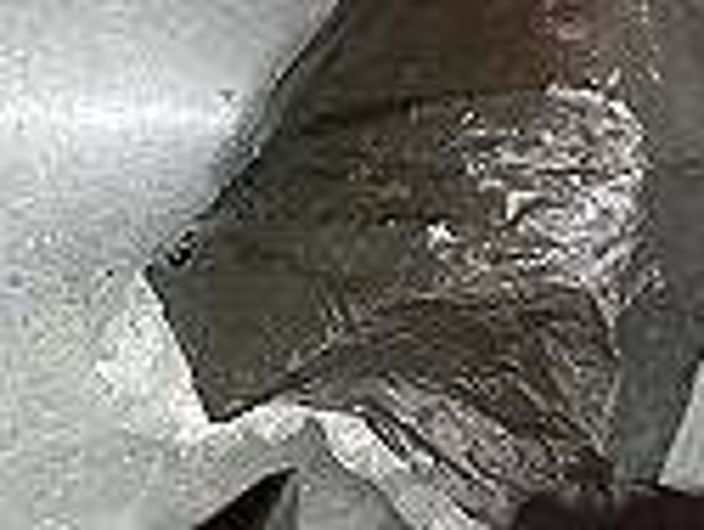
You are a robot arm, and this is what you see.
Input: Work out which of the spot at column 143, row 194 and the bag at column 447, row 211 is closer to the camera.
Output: The bag at column 447, row 211.
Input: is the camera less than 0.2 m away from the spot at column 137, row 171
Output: No.
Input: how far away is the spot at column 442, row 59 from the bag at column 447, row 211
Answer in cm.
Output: 5.6 cm.
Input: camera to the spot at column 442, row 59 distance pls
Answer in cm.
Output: 17.8 cm.
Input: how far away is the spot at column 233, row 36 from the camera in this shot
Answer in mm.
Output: 343 mm.
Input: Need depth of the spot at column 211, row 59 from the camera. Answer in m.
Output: 0.336 m.
